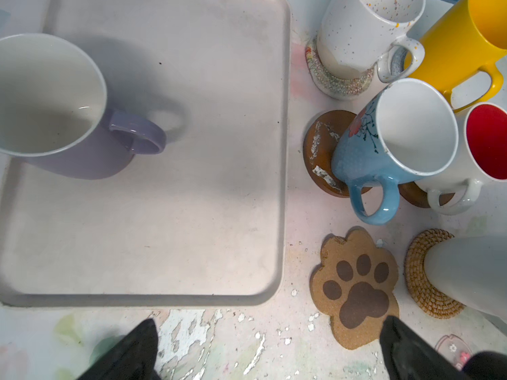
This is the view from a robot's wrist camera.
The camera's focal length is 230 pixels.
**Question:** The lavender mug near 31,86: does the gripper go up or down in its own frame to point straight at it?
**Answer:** up

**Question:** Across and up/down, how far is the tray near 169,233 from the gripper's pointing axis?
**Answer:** left 10.3cm / down 5.6cm

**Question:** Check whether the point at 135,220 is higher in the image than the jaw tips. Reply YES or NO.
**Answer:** YES

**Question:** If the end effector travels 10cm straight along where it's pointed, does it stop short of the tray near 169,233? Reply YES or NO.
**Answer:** YES

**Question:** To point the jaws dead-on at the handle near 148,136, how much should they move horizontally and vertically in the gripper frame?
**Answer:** left 9.7cm / up 4.3cm

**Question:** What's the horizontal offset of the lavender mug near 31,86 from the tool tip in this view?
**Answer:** left 18.5cm

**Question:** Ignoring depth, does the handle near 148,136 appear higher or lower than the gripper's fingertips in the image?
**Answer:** higher

